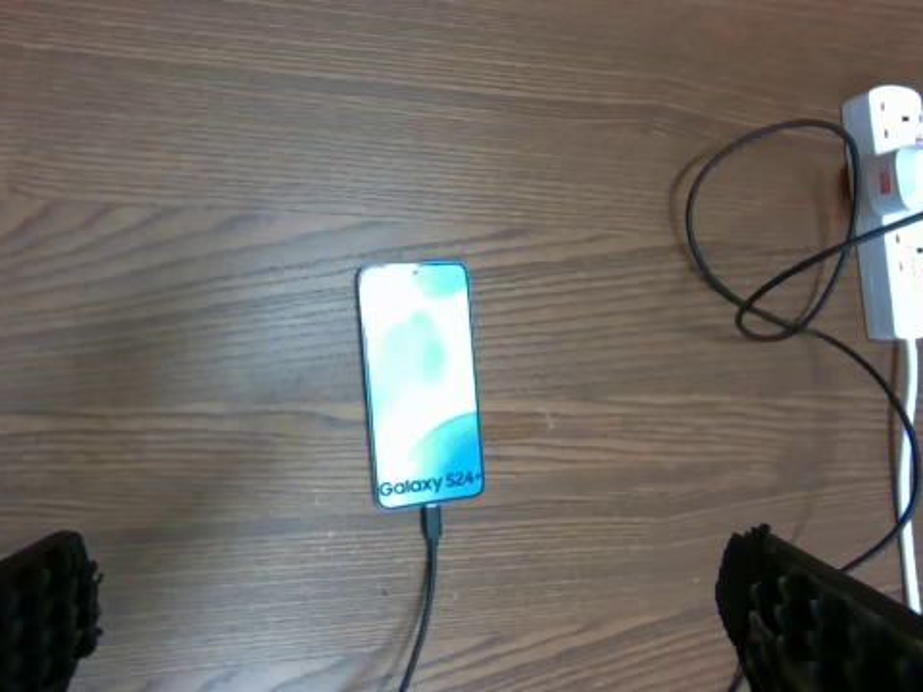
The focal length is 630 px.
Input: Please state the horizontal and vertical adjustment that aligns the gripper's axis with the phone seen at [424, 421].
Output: The in-plane displacement from the gripper axis to the phone seen at [424, 421] amounts to 2.0 centimeters to the right and 15.2 centimeters down.
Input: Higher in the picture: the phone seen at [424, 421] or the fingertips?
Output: In the picture, the phone seen at [424, 421] appears higher than the fingertips.
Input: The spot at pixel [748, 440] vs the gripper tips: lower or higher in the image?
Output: The spot at pixel [748, 440] is higher in the image.
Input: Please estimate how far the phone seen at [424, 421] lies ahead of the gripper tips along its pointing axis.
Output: Looks like 27.7 centimeters.
